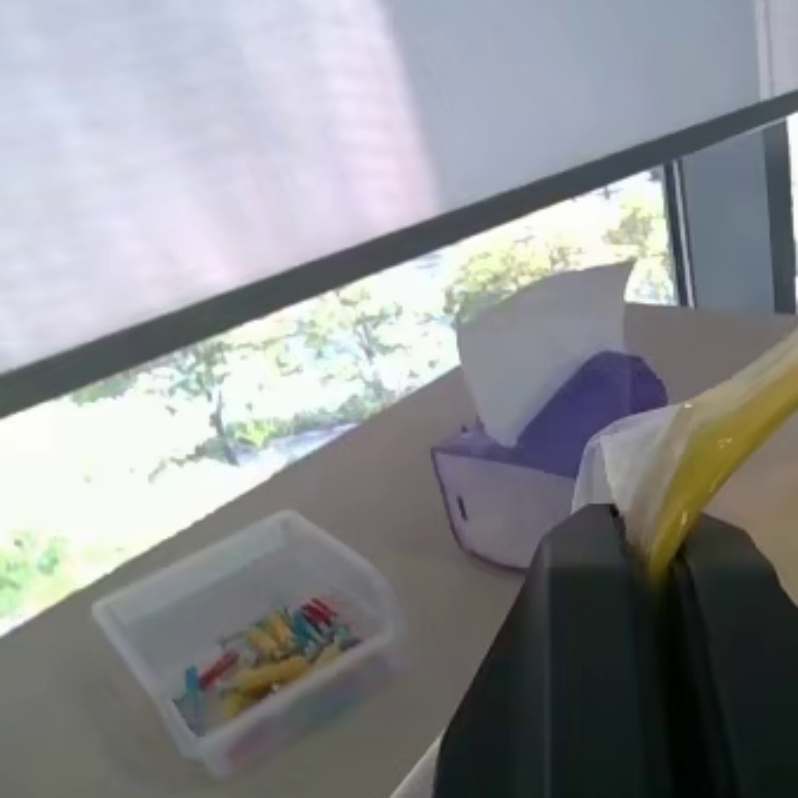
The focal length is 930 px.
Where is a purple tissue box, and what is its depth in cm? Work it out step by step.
Pixel: (509, 495)
Endpoints: (455, 535), (613, 351)
Size in the image = sqrt((613 - 455)**2 + (535 - 351)**2) = 243 px
True size ~ 12.3 cm
Depth = focal length * true size / size in the image = 930 * 12.3 / 243 = 47.1 cm
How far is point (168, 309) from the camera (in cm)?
72.2
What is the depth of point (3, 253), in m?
0.63
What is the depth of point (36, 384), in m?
0.66
